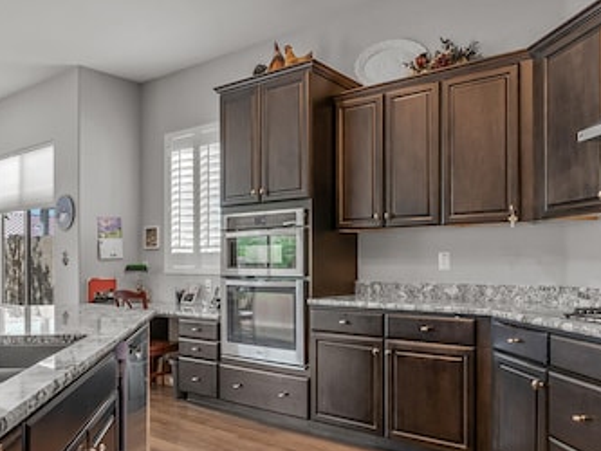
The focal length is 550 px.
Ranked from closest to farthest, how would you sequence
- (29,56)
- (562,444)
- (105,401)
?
(105,401), (562,444), (29,56)

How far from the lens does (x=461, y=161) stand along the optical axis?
11.2ft

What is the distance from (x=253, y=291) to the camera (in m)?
3.98

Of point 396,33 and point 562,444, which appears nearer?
point 562,444

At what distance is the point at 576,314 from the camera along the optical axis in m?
2.55

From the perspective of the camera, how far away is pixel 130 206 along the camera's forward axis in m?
5.72

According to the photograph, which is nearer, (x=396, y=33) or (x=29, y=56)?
(x=396, y=33)

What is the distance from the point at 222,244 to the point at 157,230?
1.68 meters

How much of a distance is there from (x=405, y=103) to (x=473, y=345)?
1.59 m

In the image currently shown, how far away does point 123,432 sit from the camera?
202 cm

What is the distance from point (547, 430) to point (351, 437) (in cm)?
137

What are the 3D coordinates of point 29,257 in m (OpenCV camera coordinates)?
(-3.02, 0.36, 5.94)

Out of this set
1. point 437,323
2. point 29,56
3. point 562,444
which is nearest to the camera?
point 562,444

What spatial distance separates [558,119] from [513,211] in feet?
1.81

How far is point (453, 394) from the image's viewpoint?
305cm

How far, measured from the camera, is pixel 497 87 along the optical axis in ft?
10.9

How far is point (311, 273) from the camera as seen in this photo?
3.70 meters

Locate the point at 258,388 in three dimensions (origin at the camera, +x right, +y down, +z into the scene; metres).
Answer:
(-0.31, 1.18, 3.88)

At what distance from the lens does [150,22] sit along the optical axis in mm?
4533

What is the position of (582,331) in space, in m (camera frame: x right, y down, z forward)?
(1.12, 0.43, 2.25)

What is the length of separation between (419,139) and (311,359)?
159cm

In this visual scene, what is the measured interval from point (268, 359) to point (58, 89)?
3671 mm

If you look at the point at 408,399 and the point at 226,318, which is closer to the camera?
the point at 408,399
